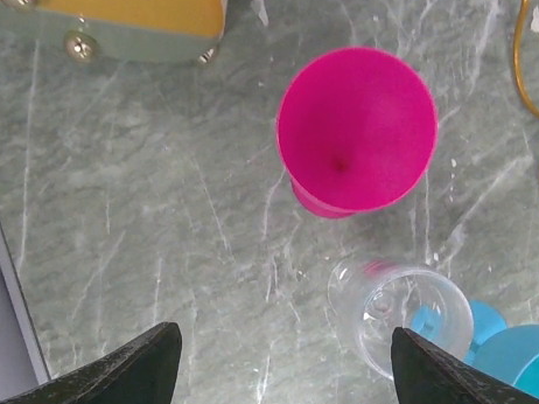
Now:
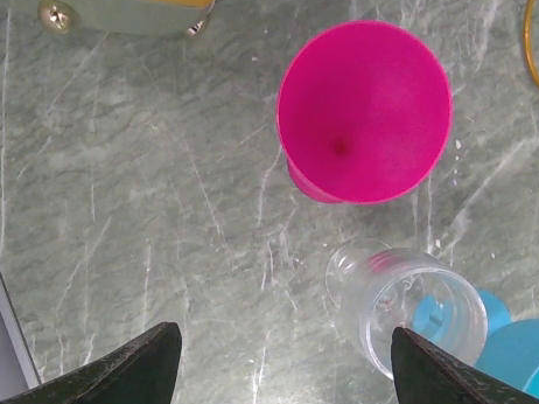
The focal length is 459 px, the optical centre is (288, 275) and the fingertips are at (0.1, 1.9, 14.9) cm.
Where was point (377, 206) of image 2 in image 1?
[376, 220]
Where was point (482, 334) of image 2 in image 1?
[469, 334]
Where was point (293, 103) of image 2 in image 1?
[293, 122]
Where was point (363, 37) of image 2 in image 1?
[355, 62]
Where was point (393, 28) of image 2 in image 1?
[381, 53]
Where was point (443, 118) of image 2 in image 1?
[430, 132]
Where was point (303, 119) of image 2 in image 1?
[303, 137]
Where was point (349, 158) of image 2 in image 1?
[348, 173]
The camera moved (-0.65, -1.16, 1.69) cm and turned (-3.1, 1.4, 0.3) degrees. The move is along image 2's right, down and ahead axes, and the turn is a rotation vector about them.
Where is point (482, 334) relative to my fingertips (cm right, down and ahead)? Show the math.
In image 1: (469, 334)
Lens distortion: small
With the camera's turn undone = (469, 334) rotated by (3.1, -1.4, -0.3) degrees = (455, 308)
Parallax in x = 455 - 482 = -27 px
Pixels from centre = 455 - 288 = 167 px
Depth = (focal length · move right - pixels from centre · move ahead) / parallax = (459 · (-0.65) - 167 · 1.69) / (-27) = (-298.35 - 282.23) / (-27) = -580.58 / (-27) = 21.5 cm
Right of the camera = (x - centre x) · depth / focal length = (482 - 288) · 21.5 / 459 = 9.1 cm
Down from the camera = (y - centre y) · depth / focal length = (334 - 275) · 21.5 / 459 = 2.8 cm
From the fingertips = (right, down, depth) - fingertips = (9.1, 2.8, 21.5) - (0.1, 1.9, 14.9) = (9.0, 0.9, 6.6) cm
Between the fingers? no
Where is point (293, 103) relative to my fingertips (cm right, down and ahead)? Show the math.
In image 1: (293, 122)
Lens distortion: small
With the camera's turn undone = (293, 122) rotated by (3.1, -1.4, -0.3) degrees = (281, 94)
Parallax in x = 281 - 293 = -12 px
Pixels from centre = 281 - 288 = -7 px
Depth = (focal length · move right - pixels from centre · move ahead) / parallax = (459 · (-0.65) - (-7) · 1.69) / (-12) = (-298.35 - (-11.83)) / (-12) = -286.52 / (-12) = 23.9 cm
Right of the camera = (x - centre x) · depth / focal length = (293 - 288) · 23.9 / 459 = 0.3 cm
Down from the camera = (y - centre y) · depth / focal length = (103 - 275) · 23.9 / 459 = -9.0 cm
From the fingertips = (right, down, depth) - fingertips = (0.3, -9.0, 23.9) - (0.1, 1.9, 14.9) = (0.2, -10.9, 9.0) cm
Between the fingers? no
